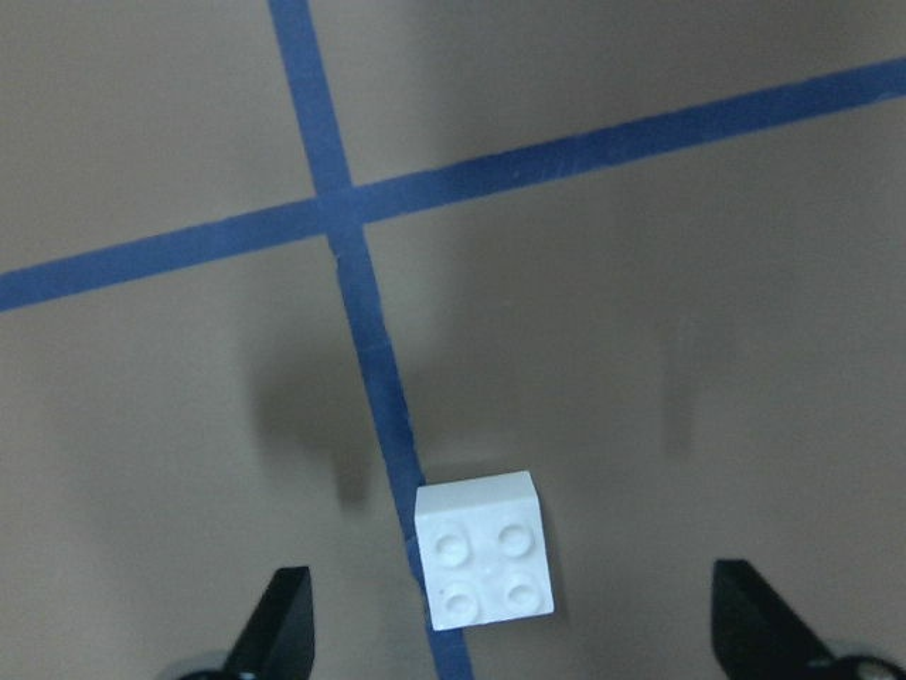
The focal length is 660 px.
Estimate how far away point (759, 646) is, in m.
0.12
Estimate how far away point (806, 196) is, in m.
0.17
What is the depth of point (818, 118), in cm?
16.9
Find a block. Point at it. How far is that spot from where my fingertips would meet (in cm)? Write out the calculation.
Where the fingertips would meet: at (507, 578), depth ≈ 16.0 cm
Block: at (479, 531), depth ≈ 16.8 cm
Ahead = object depth − fingertip depth = 16.8 − 16.0 = 0.8 cm
Right of the fingertips ≈ -0.7 cm
Down from the fingertips ≈ -0.9 cm
Total distance = √(ahead² + right² + down²) = √(0.8² + (-0.7)² + (-0.9)²) = 1.4 cm
